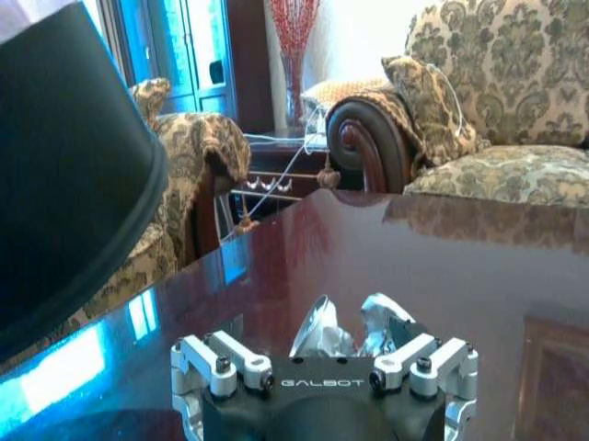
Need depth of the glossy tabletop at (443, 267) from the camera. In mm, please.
357 millimeters.
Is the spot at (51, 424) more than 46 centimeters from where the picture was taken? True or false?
False.
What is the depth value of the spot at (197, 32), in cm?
223.1 centimeters.
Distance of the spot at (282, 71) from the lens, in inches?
90.9 inches.
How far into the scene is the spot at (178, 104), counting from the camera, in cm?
249.8 centimeters.
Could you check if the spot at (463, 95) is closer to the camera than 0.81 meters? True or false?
False.
